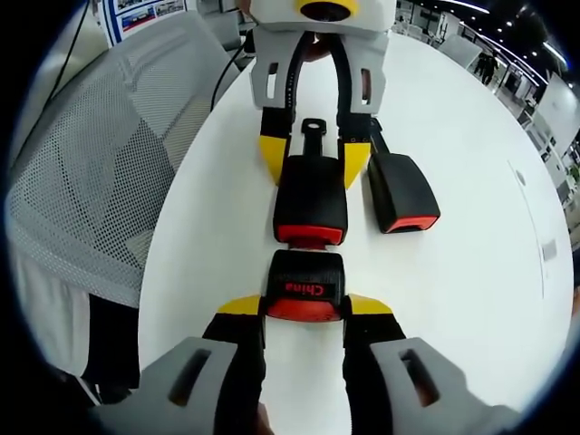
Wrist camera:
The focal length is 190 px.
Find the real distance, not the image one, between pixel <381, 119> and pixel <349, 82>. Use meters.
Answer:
Straight line: 0.153 meters.
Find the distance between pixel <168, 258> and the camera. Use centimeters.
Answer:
Around 14.2 centimeters.
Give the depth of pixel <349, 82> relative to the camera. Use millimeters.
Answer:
Estimated at 108 millimeters.
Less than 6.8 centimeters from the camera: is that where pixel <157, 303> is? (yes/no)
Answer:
No
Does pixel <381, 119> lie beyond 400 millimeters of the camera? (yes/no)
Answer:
No
